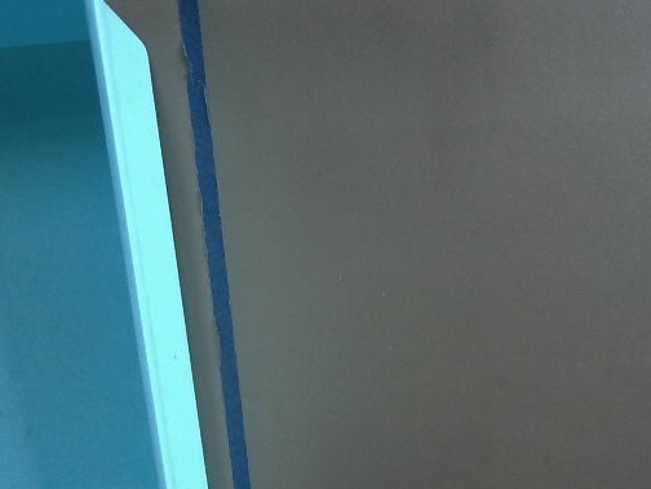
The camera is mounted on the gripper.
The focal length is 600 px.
(1) Determine whether the spot at (x=129, y=52) is positioned farther from the camera than the spot at (x=79, y=346).
Options: Yes | No
Solution: No
(2) So is the spot at (x=614, y=197) further from the camera than 25 centimetres, would you say?
Options: Yes | No
Solution: Yes
(3) Which of the two, the spot at (x=423, y=79) or the spot at (x=136, y=326), is further from the camera?
Options: the spot at (x=423, y=79) | the spot at (x=136, y=326)
Solution: the spot at (x=423, y=79)
(4) Give the depth of the spot at (x=280, y=371) relative to the camera.
Options: 20.9 centimetres | 34.7 centimetres | 57.6 centimetres
Solution: 34.7 centimetres
(5) How far is the spot at (x=448, y=92) from where the picture was taken?
Options: 15.6 centimetres | 32.1 centimetres
Solution: 32.1 centimetres
